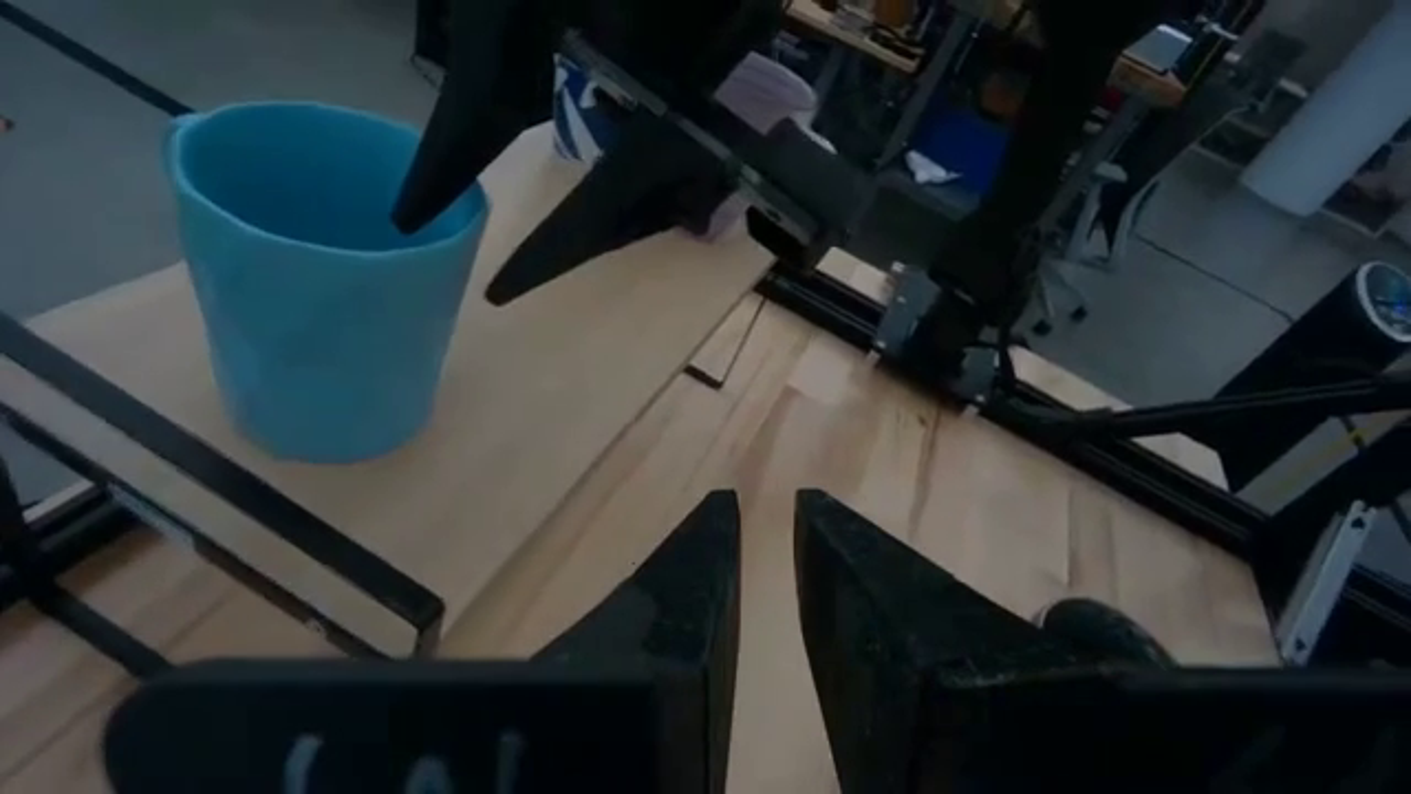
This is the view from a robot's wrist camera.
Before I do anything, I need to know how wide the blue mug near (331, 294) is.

8.1cm

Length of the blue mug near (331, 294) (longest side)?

12.1cm

